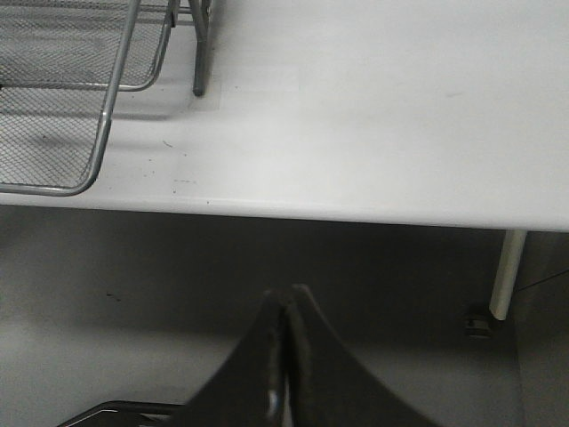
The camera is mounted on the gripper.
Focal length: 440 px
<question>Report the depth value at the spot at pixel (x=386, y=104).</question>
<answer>Around 41.1cm</answer>
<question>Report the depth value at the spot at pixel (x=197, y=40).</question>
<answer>Around 43.1cm</answer>
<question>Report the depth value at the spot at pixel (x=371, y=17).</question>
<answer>Around 44.8cm</answer>
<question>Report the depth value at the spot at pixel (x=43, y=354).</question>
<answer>Around 104.9cm</answer>
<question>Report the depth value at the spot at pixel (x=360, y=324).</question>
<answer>Around 103.0cm</answer>
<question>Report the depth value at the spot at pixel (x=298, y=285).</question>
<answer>Around 107.2cm</answer>
